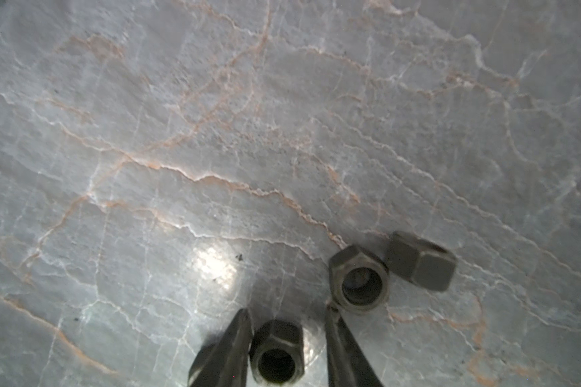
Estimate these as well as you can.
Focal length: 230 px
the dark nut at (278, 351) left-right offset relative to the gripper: 6 millimetres left.
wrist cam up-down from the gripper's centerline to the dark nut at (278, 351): 9 millimetres down.
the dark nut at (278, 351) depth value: 94 millimetres.
